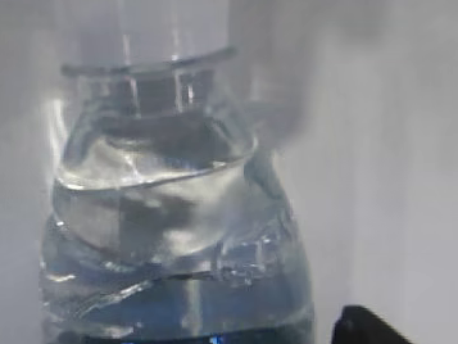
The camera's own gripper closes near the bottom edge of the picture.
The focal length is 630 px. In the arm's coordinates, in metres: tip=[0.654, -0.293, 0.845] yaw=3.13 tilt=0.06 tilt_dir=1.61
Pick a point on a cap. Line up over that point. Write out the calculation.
Cap: pixel (139, 1)
Going straight down, the gripper lands at: (157, 326)
Gap right in the image ~ -0.003 m
Gap up in the image ~ 0.051 m
Image right, in the arm's axes = (cos(yaw), sin(yaw)) = (cos(3.13), sin(3.13)) = (-1.000, 0.012)
Image up, in the arm's axes = (-sin(yaw), cos(yaw)) = (-0.012, -1.000)
Move = gap right * image right + gap up * image up = -0.003 * (-1.000, 0.012) + 0.051 * (-0.012, -1.000) = (0.002, -0.051) m
Target = tip + move = (0.654, -0.293) + (0.002, -0.051) = (0.656, -0.344) m
Length of the move = sqrt(0.002**2 + (-0.051)**2) = 0.051 m
Lined up to begin with (within 0.02 m)? 0.051 >= 0.02, so no
